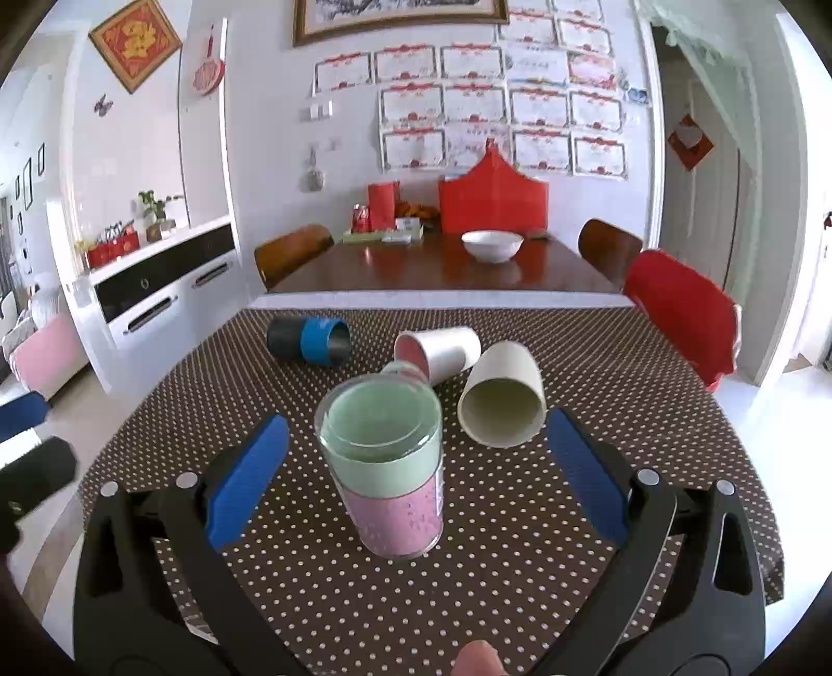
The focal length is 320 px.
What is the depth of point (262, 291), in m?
1.660
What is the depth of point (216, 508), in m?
0.061
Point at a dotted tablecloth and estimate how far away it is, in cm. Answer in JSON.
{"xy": [529, 563], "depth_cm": 18.4}
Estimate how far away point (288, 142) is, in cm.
129.0
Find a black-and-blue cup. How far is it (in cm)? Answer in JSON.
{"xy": [309, 341], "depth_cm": 41.2}
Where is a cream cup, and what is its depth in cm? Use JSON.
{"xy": [502, 400], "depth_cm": 32.8}
